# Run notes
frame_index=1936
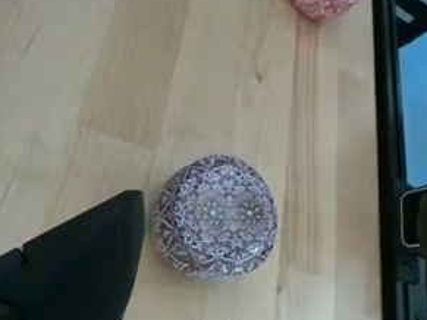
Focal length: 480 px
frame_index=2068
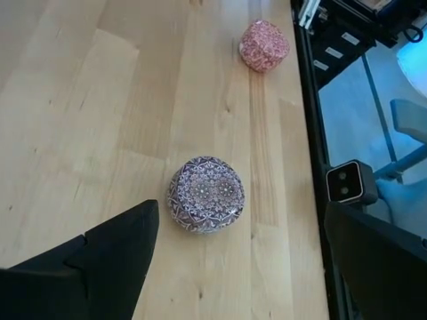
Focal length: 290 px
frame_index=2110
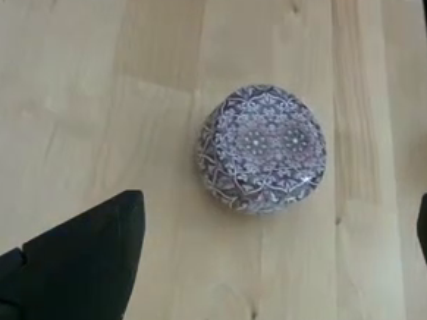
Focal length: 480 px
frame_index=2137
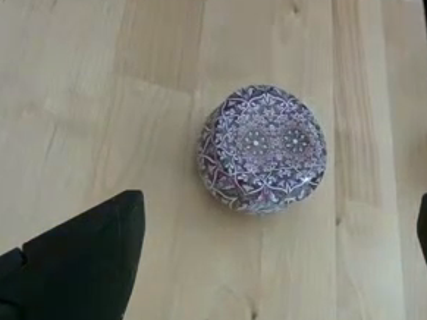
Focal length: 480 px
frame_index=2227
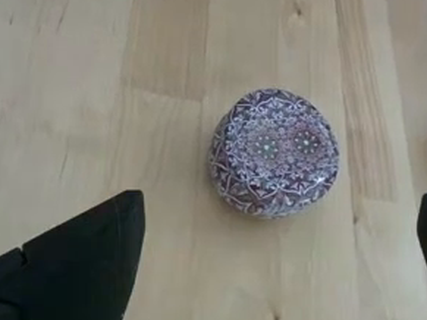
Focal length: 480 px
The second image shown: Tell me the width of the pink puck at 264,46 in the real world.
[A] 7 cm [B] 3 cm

[A] 7 cm

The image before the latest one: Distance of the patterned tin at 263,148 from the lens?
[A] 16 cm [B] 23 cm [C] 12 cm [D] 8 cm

[B] 23 cm

